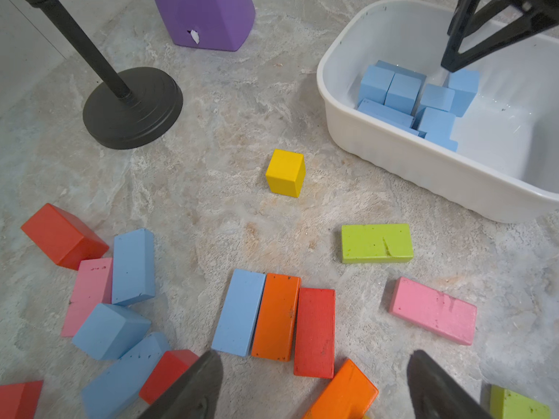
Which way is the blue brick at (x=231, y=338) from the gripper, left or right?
left
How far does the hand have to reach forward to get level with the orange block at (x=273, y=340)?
63 millimetres
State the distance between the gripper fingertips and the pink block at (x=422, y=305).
125 millimetres
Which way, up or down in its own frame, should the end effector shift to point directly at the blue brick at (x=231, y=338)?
down
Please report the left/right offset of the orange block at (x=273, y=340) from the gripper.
32 millimetres left
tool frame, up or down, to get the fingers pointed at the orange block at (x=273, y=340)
down
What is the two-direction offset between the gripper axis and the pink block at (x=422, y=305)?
82 millimetres right, then 53 millimetres down
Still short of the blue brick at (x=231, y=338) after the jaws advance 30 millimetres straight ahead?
yes
